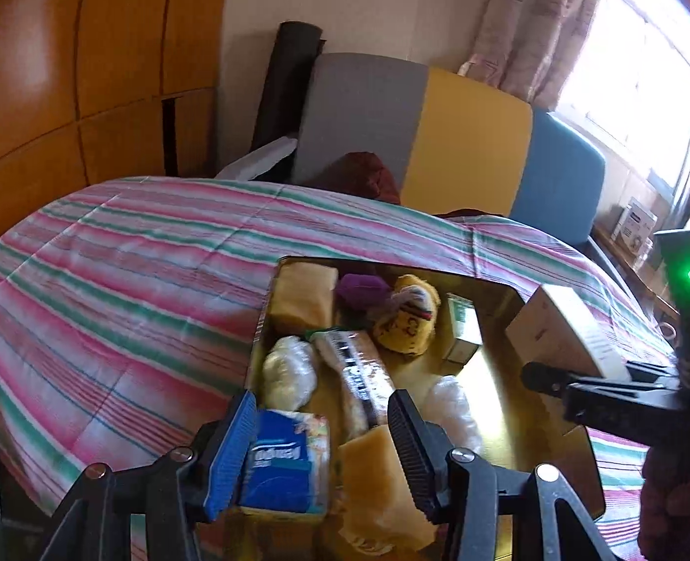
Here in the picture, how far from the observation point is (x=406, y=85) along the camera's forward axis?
838mm

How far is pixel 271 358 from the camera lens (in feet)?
0.73

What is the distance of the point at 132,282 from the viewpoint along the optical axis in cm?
30.4

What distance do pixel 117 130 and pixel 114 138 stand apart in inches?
1.13

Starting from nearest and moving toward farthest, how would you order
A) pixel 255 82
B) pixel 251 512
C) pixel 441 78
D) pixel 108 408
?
1. pixel 251 512
2. pixel 108 408
3. pixel 441 78
4. pixel 255 82

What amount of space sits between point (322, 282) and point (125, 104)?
94.2 centimetres

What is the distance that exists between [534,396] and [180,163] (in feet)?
4.19

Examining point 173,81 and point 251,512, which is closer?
point 251,512

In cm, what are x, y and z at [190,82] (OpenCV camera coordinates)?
(-58.7, -81.6, 91.6)

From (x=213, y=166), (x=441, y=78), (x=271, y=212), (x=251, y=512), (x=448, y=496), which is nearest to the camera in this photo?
(x=448, y=496)

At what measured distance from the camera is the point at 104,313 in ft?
0.85

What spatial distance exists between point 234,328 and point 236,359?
38 millimetres

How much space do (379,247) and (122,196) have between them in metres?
0.51

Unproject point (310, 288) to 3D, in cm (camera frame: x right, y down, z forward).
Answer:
(-3.1, 0.7, 27.7)

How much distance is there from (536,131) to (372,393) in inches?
41.83

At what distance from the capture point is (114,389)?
0.646 feet

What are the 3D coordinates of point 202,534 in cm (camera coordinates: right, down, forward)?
(-9.1, 16.4, 13.1)

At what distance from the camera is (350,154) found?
3.127ft

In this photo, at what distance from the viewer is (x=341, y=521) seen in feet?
0.47

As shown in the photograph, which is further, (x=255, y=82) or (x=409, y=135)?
(x=255, y=82)

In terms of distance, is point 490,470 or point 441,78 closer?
point 490,470

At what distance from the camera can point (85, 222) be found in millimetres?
395

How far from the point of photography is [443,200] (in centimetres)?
96.2
